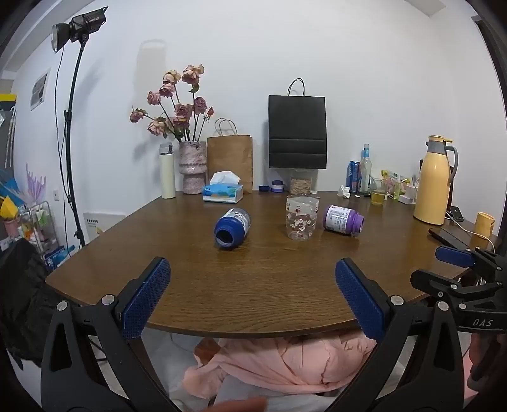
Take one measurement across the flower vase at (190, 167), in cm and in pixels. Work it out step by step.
True size ≈ 12.5 cm
Edge pixels: (179, 167), (207, 167)
Size in pixels = 207 - 179 = 28 px
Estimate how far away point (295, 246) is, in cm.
39.5
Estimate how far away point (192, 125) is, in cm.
79.5
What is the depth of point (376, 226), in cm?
48.6
